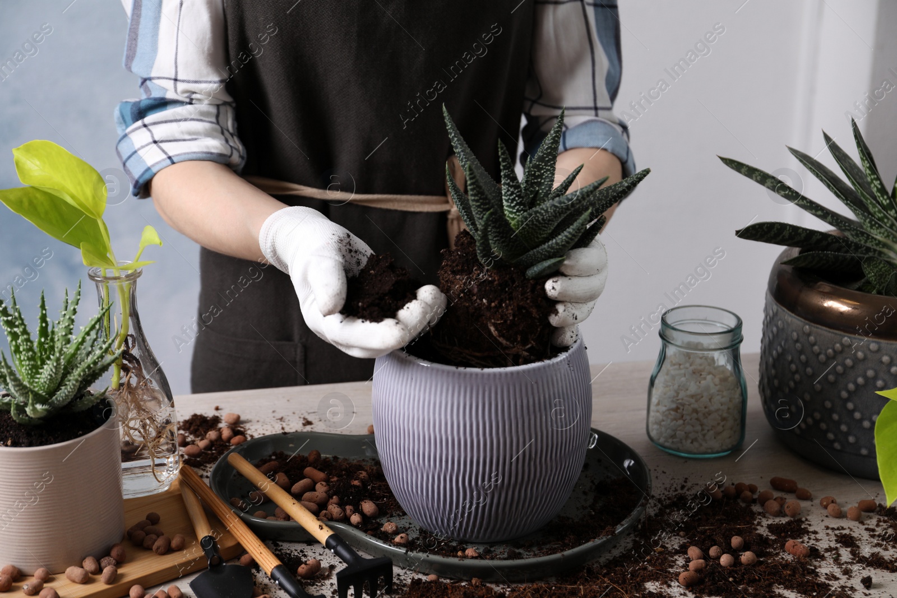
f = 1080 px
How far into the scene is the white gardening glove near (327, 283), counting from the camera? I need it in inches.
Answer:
29.8 inches.
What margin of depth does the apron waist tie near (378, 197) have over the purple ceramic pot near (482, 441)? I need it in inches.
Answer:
13.6 inches.
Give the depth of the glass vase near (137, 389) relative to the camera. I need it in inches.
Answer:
34.1 inches.
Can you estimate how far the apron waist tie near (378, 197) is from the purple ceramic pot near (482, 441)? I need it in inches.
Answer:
16.3 inches.
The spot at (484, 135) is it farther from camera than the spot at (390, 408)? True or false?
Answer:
True.
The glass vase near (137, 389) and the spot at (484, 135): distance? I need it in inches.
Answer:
18.3 inches.
